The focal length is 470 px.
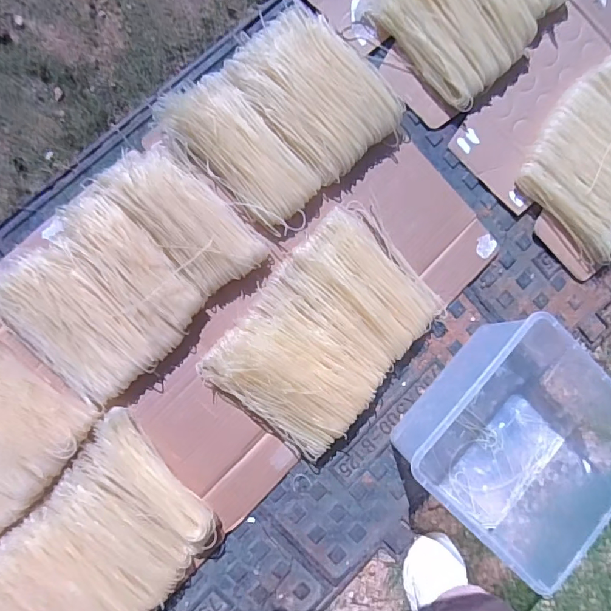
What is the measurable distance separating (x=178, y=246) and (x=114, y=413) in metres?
0.257

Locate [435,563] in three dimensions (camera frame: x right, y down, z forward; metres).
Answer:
(0.211, 0.420, 0.761)

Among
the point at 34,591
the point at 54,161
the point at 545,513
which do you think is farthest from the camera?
the point at 545,513

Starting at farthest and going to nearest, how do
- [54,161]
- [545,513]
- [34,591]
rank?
[545,513], [54,161], [34,591]

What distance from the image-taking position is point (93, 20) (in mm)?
737

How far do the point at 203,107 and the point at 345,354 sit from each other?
42.0cm

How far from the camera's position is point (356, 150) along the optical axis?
0.725 metres

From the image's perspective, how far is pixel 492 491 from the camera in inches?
31.25

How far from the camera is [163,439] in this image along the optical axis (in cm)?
69.2

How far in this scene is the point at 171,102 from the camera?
66.9 cm

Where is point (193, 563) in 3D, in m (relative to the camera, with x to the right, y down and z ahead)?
(-0.167, 0.386, 0.697)

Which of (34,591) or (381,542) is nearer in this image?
(34,591)

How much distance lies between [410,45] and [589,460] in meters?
0.786

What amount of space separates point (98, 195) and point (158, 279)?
0.151 m

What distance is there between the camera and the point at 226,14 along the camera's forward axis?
0.760 m

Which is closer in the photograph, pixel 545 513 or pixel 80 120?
pixel 80 120

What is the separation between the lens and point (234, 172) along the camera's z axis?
0.696 m

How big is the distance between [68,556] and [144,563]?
101mm

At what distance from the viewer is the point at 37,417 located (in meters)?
0.630

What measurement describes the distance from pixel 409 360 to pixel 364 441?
0.501 ft

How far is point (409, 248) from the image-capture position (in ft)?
2.506

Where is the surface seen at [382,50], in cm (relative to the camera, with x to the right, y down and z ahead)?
(12.7, -42.3, 77.4)
